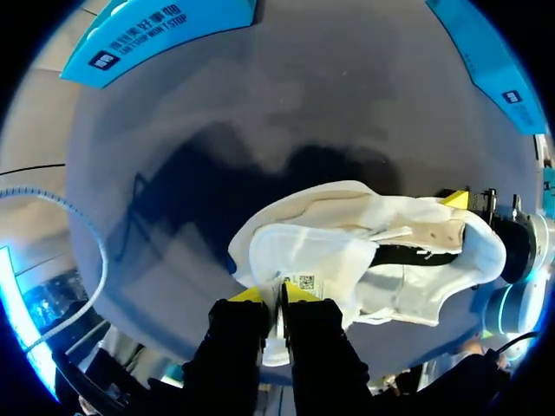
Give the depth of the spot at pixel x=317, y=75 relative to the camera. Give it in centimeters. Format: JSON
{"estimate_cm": 16.3}
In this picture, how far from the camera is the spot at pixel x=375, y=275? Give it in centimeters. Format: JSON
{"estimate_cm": 15.3}
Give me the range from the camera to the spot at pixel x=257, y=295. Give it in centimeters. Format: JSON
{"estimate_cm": 10.5}
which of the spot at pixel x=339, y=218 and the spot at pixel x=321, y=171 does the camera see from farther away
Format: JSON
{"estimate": "spot at pixel x=321, y=171"}
